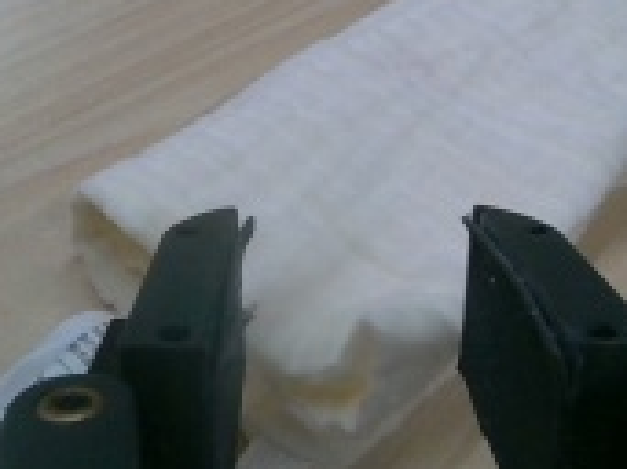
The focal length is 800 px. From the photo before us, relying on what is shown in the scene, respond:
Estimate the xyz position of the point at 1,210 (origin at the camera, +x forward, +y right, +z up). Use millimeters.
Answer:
(153, -61, 5)

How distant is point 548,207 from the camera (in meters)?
0.16

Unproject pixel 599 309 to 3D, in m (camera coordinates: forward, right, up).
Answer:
(0.079, 0.028, -0.007)

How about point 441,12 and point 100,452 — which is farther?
point 441,12

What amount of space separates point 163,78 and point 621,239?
110 mm

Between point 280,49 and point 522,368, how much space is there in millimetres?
132

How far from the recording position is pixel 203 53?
191 millimetres

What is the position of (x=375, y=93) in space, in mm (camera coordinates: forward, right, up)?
(172, 13, 30)

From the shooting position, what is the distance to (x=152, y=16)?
7.67 inches

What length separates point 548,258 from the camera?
89mm

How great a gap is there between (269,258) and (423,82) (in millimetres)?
68

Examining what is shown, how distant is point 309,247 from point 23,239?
0.187ft

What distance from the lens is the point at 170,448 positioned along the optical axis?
73 mm

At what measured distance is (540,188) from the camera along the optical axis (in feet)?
0.55

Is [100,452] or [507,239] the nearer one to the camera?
[100,452]

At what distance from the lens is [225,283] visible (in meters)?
0.08

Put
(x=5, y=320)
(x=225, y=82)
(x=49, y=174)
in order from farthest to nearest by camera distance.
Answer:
(x=225, y=82) > (x=49, y=174) > (x=5, y=320)

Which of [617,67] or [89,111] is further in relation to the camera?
[617,67]

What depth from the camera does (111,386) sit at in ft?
0.23

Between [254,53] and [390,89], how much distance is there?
0.04m

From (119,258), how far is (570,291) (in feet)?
0.28

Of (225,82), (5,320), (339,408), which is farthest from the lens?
(225,82)

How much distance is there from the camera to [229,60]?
19.1 cm
